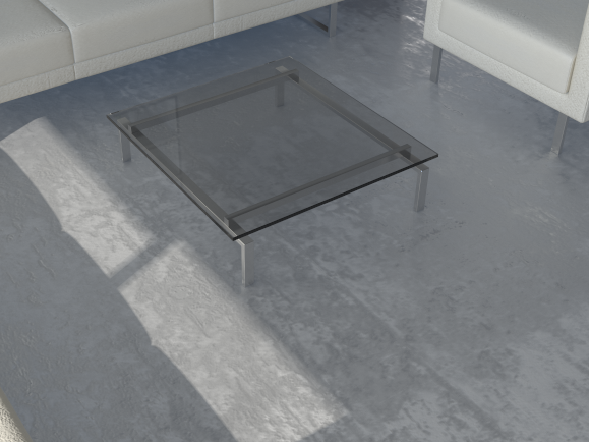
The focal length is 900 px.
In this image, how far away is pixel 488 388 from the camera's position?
226 cm

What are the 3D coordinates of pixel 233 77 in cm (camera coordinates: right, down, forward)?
(-21, -49, 309)

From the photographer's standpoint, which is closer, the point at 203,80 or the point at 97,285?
the point at 97,285

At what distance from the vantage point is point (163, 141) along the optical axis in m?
2.77

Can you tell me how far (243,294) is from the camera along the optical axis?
250 centimetres

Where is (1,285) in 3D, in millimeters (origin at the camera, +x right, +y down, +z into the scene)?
(-829, 184, 2503)

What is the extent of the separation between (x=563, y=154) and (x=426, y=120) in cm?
47

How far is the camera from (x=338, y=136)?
2.80 metres

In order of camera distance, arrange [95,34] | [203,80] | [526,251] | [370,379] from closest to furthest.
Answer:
[370,379]
[526,251]
[95,34]
[203,80]

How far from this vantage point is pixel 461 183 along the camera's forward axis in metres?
2.95

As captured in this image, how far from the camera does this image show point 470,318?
2455 mm

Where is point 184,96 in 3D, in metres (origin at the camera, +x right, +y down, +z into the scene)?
(-0.37, -0.42, 2.99)

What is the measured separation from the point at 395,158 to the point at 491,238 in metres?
0.37

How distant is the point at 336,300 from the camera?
8.18 ft

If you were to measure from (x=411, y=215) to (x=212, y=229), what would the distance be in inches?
24.2

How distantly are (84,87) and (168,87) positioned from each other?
1.06 ft

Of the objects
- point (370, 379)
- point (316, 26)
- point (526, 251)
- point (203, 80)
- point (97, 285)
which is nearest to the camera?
point (370, 379)

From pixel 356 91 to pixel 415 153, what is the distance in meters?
0.75

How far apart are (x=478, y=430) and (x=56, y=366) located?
1045mm

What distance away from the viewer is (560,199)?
2894 mm

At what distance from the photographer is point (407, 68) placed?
3563 mm

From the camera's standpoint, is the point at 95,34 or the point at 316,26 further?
the point at 316,26

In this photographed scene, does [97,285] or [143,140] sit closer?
[97,285]
